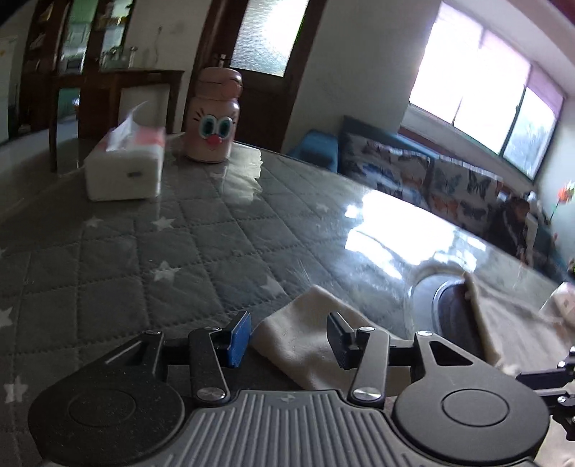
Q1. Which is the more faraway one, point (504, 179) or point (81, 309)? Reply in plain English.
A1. I'd go with point (504, 179).

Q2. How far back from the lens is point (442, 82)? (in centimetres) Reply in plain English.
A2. Point (442, 82) sits about 186.5 cm away.

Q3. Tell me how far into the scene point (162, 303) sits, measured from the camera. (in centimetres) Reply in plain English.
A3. Maybe 16.7 cm.

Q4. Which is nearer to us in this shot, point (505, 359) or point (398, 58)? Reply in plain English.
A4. Point (505, 359) is closer.

